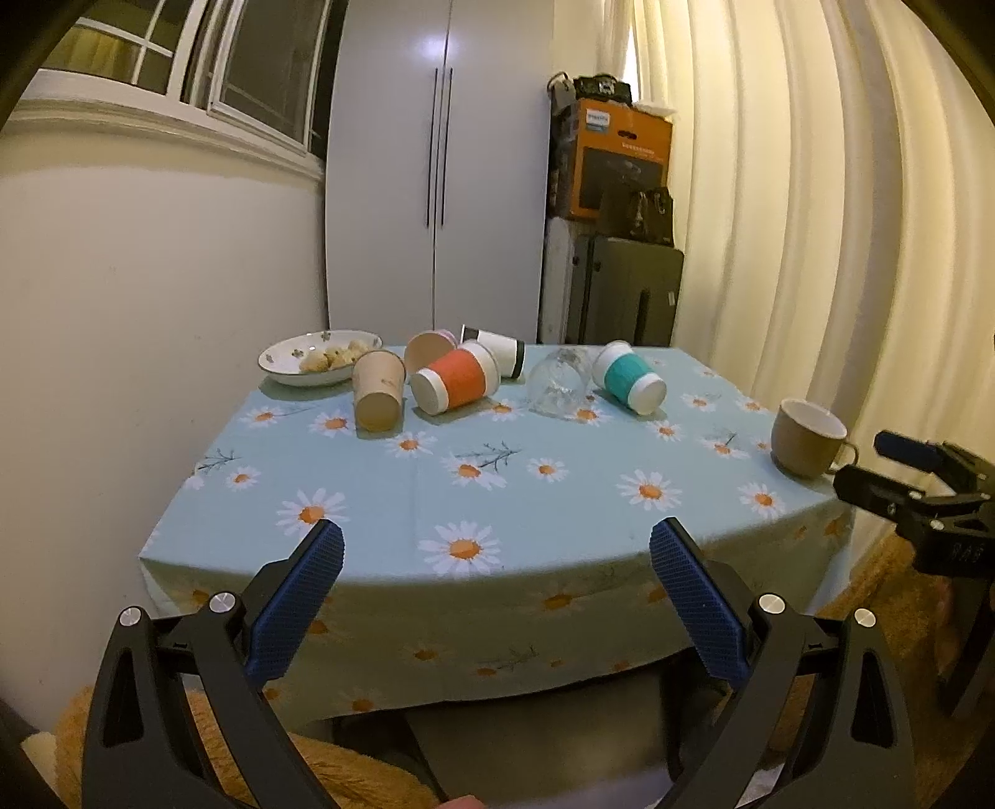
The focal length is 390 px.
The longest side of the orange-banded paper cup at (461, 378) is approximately 11 cm.
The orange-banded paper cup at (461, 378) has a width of 6 cm.
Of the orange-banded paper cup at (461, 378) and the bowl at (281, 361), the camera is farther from the bowl.
